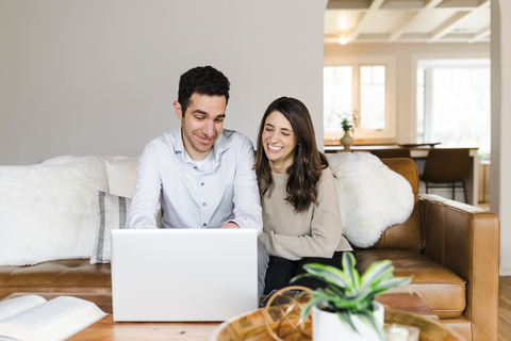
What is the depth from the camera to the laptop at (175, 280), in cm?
103.3
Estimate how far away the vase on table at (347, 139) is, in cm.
521.9
